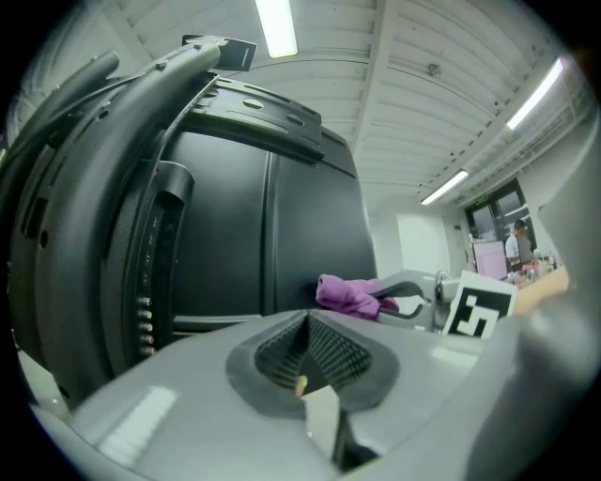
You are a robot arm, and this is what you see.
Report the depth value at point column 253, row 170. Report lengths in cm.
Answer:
It's roughly 22.2 centimetres from the lens.
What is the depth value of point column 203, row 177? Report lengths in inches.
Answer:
Somewhere near 7.0 inches.
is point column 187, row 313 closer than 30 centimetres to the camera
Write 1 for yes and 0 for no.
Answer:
1
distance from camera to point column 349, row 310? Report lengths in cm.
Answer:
Looks like 18.7 centimetres.
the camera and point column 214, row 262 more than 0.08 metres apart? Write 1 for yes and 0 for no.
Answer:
1
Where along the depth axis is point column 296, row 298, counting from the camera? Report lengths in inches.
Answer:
Close to 7.9 inches.
